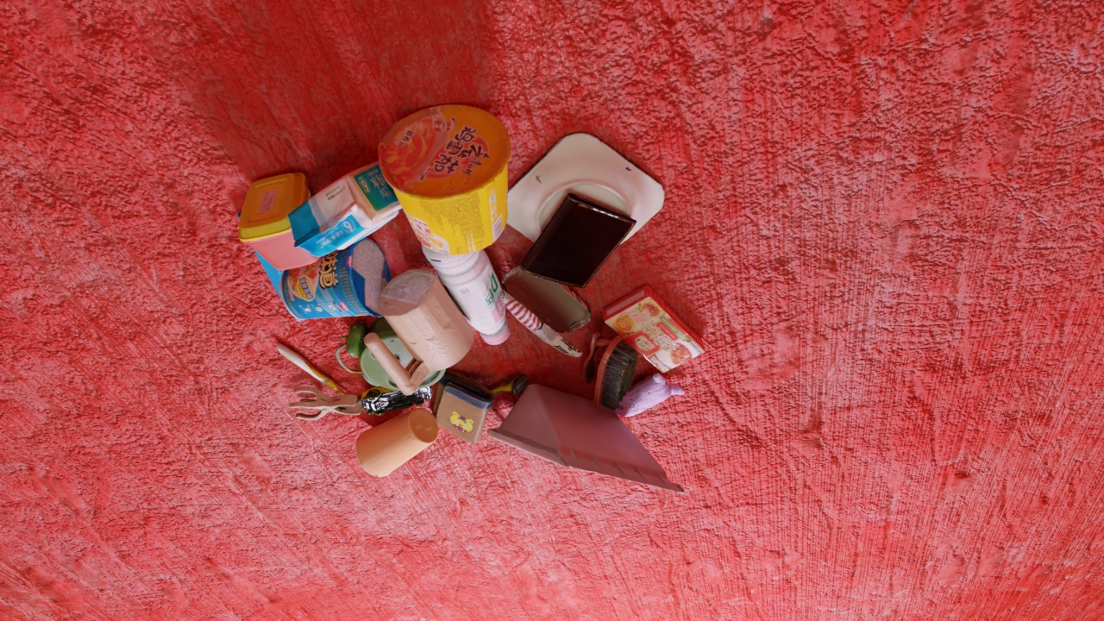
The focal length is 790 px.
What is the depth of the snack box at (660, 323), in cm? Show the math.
Edge pixels: (621, 299), (685, 362)
Real span ≈ 12.6 cm
Span in pixels = √((685 - 621)² + (362 - 299)²) = 90 px
Depth = focal length × real span / span in pixels = 790 × 12.6 / 90 = 110.6 cm
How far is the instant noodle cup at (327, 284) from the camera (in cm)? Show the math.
Edge pixels: (279, 278), (391, 278)
Real span ≈ 13.7 cm
Span in pixels = 391 - 279 = 112 px
Depth = focal length × real span / span in pixels = 790 × 13.7 / 112 = 96.6 cm
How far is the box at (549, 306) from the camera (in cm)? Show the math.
Edge pixels: (503, 291), (582, 355)
Real span ≈ 13.1 cm
Span in pixels = √((582 - 503)² + (355 - 291)²) = 102 px
Depth = focal length × real span / span in pixels = 790 × 13.1 / 102 = 101.5 cm
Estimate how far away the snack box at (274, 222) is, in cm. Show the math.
Edge pixels: (282, 174), (281, 270)
Real span ≈ 10.9 cm
Span in pixels = √((282 - 281)² + (270 - 174)²) = 96 px
Depth = focal length × real span / span in pixels = 790 × 10.9 / 96 = 89.7 cm
